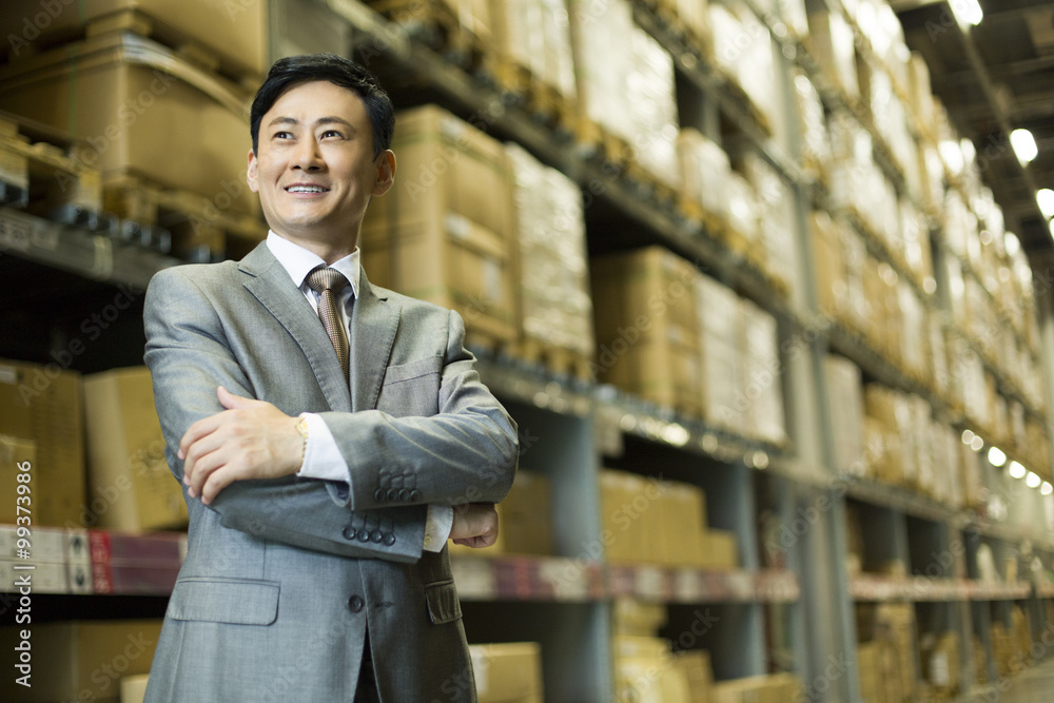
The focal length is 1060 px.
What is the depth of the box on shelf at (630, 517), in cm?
408.2
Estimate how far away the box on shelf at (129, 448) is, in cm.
207.4
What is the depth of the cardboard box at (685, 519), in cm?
457.4
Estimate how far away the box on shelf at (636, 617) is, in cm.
466.4
